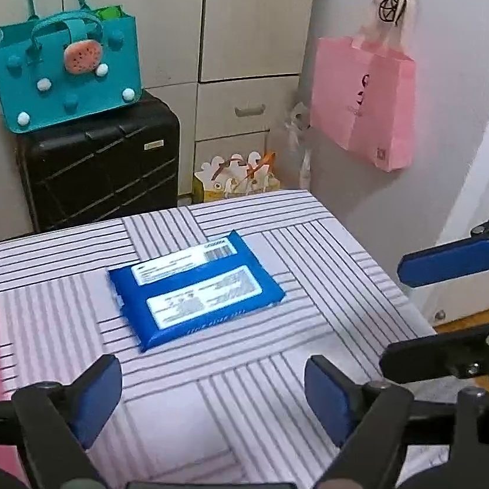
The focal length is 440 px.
(1) Need to know how long the blue packet is before moving on.
Solution: ~124 mm
(2) Which of the blue packet and the teal bag @ 71,64 is the camera farther from?
Solution: the teal bag
(3) what is distance of the black suitcase to the camera
Solution: ~900 mm
(4) How far off is the blue packet @ 175,294 from the pink paper bag @ 365,75?
Solution: ~827 mm
